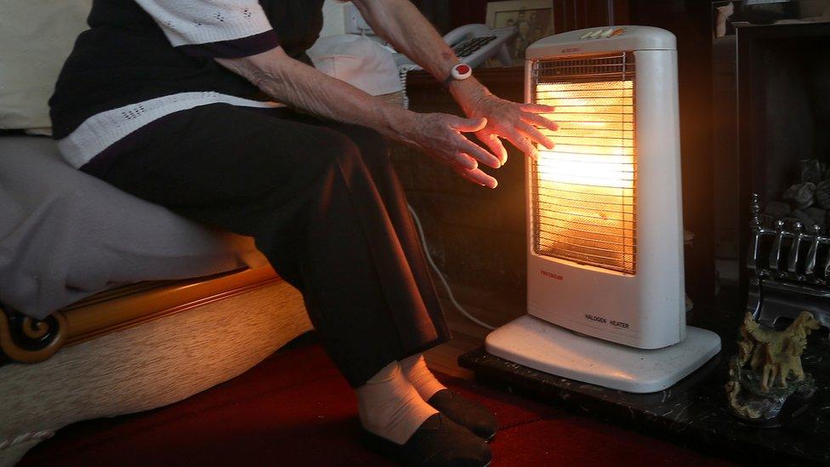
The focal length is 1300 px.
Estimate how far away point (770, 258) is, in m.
2.266
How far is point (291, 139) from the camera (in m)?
1.919
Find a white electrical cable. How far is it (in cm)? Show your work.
Location: (440, 275)
Opposite edges: (406, 205), (490, 329)
Span in pixels = √((490 - 406)² + (329 - 205)²) = 150 px
Actual span ≈ 31.7 cm
Depth = focal length · actual span / span in pixels = 1300 · 31.7 / 150 = 274.7 cm
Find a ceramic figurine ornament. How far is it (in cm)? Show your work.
Location: (769, 368)
Opposite edges: (743, 418), (802, 311)
Span in pixels = √((802 - 743)² + (418 - 311)²) = 122 px
Actual span ≈ 18.1 cm
Depth = focal length · actual span / span in pixels = 1300 · 18.1 / 122 = 192.9 cm
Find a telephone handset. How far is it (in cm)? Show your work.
Location: (473, 45)
Opposite edges: (395, 59), (515, 34)
Span in pixels = √((515 - 395)² + (59 - 34)²) = 123 px
Actual span ≈ 25.1 cm
Depth = focal length · actual span / span in pixels = 1300 · 25.1 / 123 = 265.3 cm
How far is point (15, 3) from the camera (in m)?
2.303
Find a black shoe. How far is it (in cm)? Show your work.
Location: (434, 446)
Opposite edges: (364, 442), (488, 449)
Span in pixels = √((488 - 364)² + (449 - 442)²) = 124 px
Actual span ≈ 18.5 cm
Depth = focal length · actual span / span in pixels = 1300 · 18.5 / 124 = 194.0 cm
